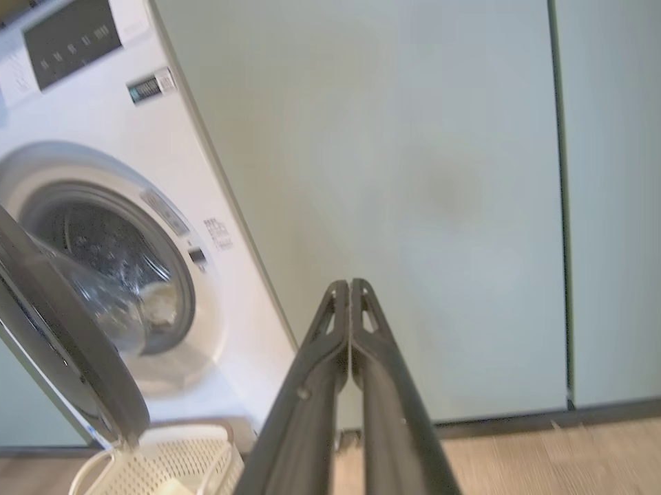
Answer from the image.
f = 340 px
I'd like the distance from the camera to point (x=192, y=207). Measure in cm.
46.6

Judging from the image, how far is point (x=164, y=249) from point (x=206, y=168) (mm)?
165

